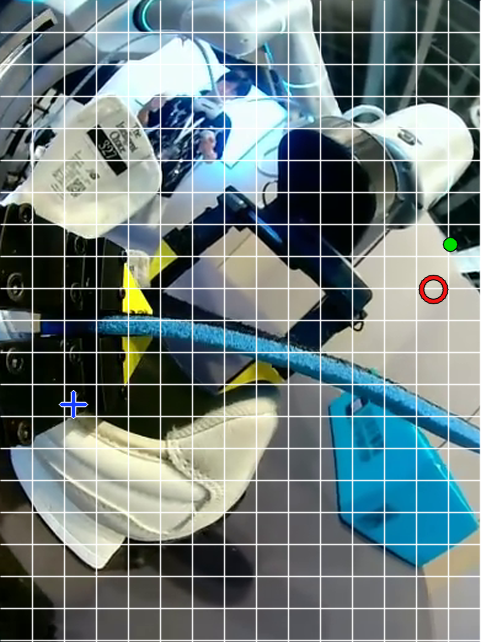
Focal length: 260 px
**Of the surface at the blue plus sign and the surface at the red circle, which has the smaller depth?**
The surface at the blue plus sign.

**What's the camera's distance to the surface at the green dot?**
366.3 cm.

